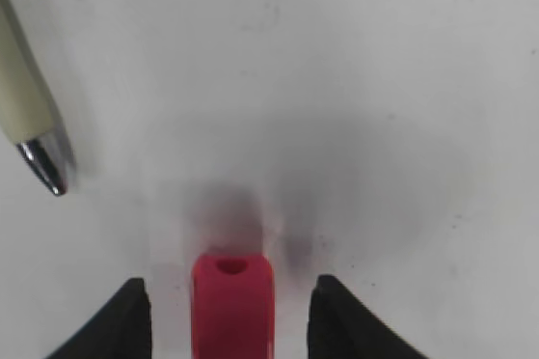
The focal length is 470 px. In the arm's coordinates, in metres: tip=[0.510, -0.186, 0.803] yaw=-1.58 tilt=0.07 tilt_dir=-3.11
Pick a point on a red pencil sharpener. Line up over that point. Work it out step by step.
Red pencil sharpener: pixel (230, 355)
Going straight down, the gripper lands at: (227, 290)
Gap right in the image ≈ 0.000 m
Gap up in the image ≈ -0.004 m
Image right, in the arm's axes = (cos(yaw), sin(yaw)) = (cos(-1.58), sin(-1.58)) = (-0.009, -1.000)
Image up, in the arm's axes = (-sin(yaw), cos(yaw)) = (1.000, -0.009)
Move = gap right × image right + gap up × image up = 0.000 × (-0.009, -1.000) + (-0.004) × (1.000, -0.009) = (-0.004, 0.000) m
New position = tip + move = (0.510, -0.186) + (-0.004, 0.000) = (0.506, -0.186) m
Distance to move = √((-0.004)² + 0.000²) = 0.004 m
Already lined up (within 0.02 m)? 0.004 < 0.02, so yes
